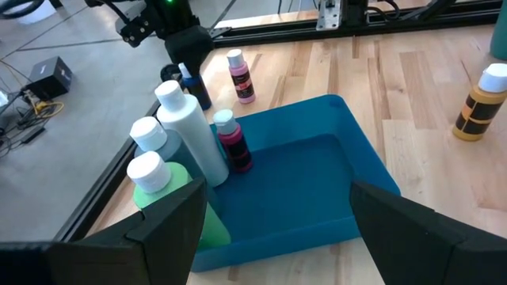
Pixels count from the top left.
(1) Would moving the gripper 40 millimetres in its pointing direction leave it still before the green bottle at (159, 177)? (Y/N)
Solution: Y
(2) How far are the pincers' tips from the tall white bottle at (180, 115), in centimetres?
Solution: Something like 20.1 centimetres.
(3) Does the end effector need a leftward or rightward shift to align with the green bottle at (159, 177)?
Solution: The green bottle at (159, 177)? left.
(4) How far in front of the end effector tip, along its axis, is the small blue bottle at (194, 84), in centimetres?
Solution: 38.3 centimetres or so.
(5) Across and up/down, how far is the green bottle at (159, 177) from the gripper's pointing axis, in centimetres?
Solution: Move 8.6 centimetres left and 3.8 centimetres down.
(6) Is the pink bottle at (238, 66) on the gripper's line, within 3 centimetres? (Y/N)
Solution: N
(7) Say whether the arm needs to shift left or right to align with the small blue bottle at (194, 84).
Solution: Should be left.
